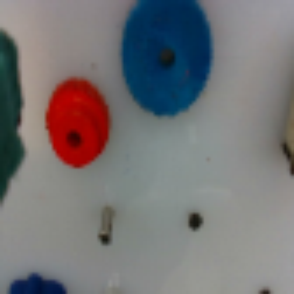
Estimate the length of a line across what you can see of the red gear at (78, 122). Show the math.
Actual size ~ 6.6 cm
Endpoints: (47, 122), (106, 122)
Apparent size = 106 - 47 = 59 px
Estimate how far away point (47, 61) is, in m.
0.292
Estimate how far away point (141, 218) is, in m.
0.351
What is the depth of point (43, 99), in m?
0.304
